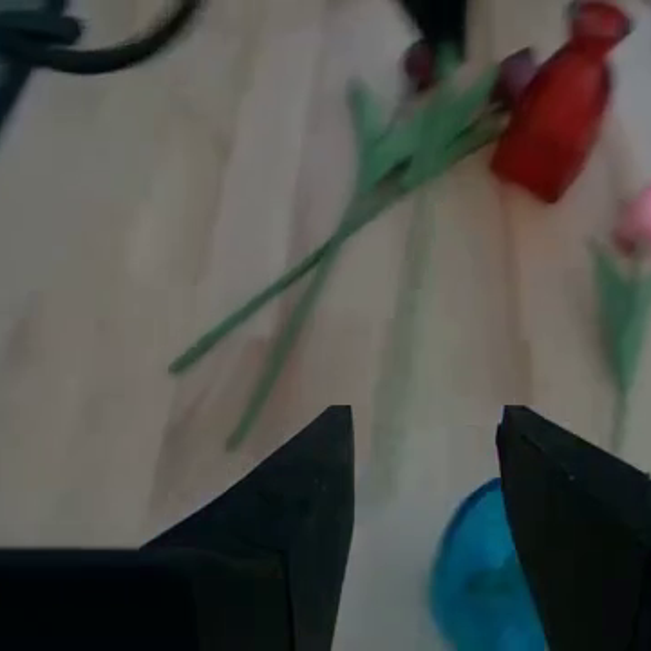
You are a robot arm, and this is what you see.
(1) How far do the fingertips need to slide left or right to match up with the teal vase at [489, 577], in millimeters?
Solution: Right 26 millimeters
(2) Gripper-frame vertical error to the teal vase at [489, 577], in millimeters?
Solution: Down 89 millimeters
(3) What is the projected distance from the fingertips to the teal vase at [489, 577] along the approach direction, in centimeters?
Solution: About 5.6 centimeters
